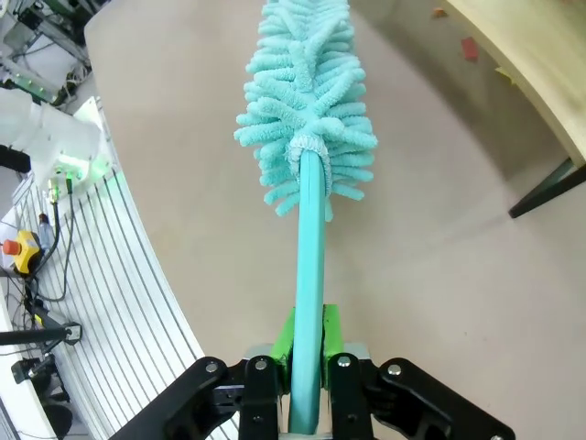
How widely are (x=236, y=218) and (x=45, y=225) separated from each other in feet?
1.919

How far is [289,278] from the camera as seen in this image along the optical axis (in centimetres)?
36.9

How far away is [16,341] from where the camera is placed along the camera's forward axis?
36.9 centimetres

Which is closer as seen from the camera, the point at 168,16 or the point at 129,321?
the point at 168,16

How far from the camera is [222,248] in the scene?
392 millimetres

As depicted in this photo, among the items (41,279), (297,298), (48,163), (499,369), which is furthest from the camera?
(41,279)

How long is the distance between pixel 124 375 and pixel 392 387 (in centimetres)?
63.5

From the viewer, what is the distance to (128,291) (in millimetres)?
571

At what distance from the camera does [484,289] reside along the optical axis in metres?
0.316

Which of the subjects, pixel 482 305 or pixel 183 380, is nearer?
pixel 183 380

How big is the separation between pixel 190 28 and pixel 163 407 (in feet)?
1.808

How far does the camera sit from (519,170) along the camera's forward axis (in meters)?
0.321

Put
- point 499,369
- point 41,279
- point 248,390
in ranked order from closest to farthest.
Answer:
point 248,390, point 499,369, point 41,279

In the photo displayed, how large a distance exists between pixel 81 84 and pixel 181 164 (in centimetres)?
196.2

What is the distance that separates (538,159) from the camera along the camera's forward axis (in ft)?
1.037

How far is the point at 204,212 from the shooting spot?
1.326ft

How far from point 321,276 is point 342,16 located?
0.155 metres

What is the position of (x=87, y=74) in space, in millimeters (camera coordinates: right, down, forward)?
(-1324, -989, 1701)

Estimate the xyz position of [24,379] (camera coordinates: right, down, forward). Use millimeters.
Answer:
(-590, 335, 500)

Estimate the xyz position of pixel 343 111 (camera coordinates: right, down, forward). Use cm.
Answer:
(2.5, -5.5, 15.1)

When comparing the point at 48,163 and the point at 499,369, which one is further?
the point at 48,163

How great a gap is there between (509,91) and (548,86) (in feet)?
0.631

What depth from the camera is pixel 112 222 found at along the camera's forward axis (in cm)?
60.2
